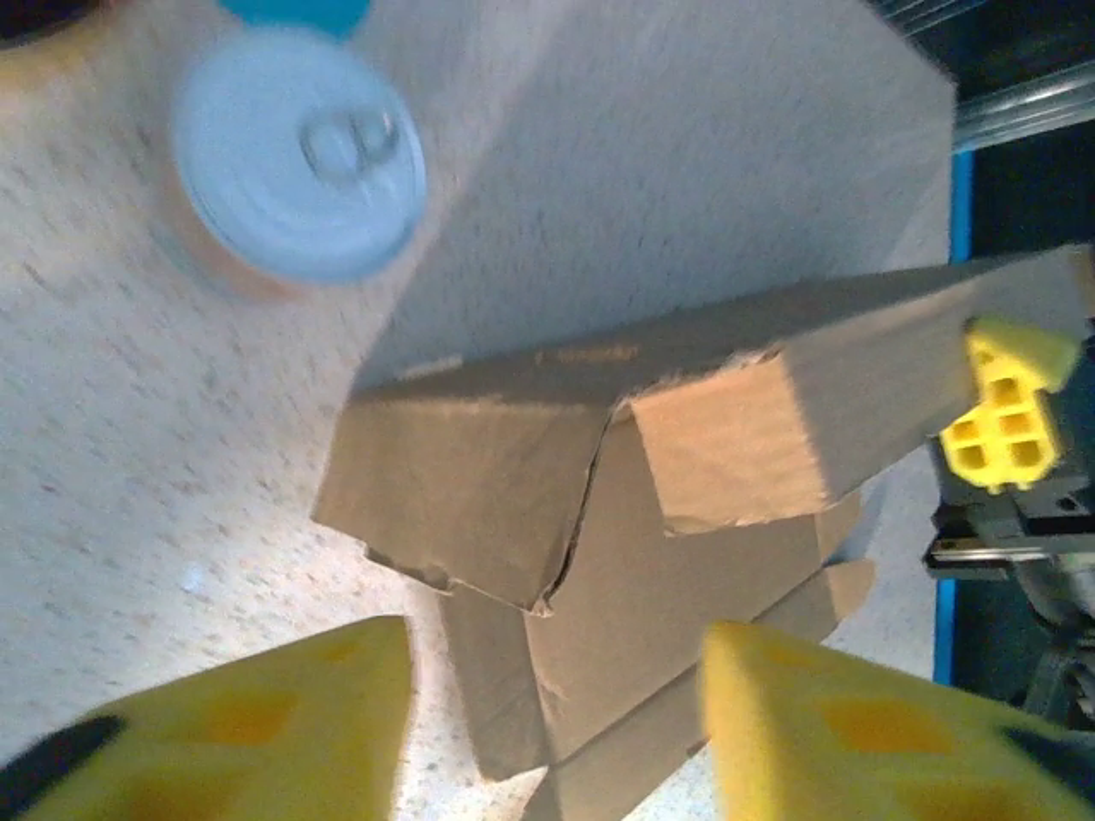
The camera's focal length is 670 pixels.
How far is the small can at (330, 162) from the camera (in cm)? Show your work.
Real span ≈ 7.6 cm
Opposite edges: (168, 162), (423, 162)
Apparent span = 423 − 168 = 255 px
Distance = focal length × real span / apparent span = 670 × 7.6 / 255 = 20.0 cm
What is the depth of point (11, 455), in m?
0.20
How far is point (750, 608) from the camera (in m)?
0.44
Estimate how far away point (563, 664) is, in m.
0.34
